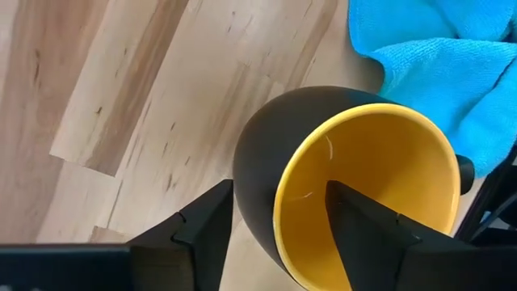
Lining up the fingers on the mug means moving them 5.0 cm right and 0.7 cm up.
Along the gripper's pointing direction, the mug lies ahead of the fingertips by 2.8 cm.
